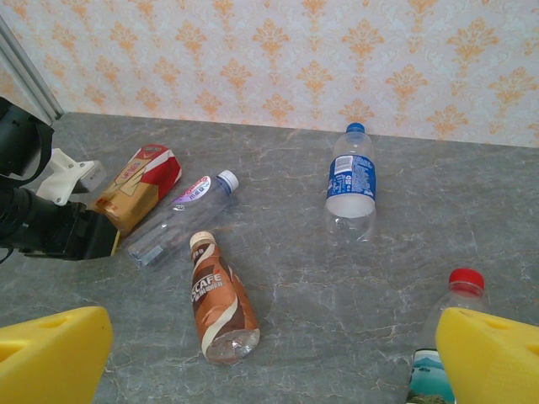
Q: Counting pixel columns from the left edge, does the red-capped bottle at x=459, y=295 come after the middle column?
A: yes
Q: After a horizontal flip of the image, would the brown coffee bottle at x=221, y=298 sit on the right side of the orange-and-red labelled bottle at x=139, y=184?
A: no
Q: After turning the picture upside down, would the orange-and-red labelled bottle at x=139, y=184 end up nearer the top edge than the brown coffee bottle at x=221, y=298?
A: no
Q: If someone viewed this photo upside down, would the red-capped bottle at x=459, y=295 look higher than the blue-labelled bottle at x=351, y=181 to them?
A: yes
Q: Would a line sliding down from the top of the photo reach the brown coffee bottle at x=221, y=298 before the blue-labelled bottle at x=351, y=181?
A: no
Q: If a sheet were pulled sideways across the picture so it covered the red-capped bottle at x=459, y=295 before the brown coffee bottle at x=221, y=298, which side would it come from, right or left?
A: right
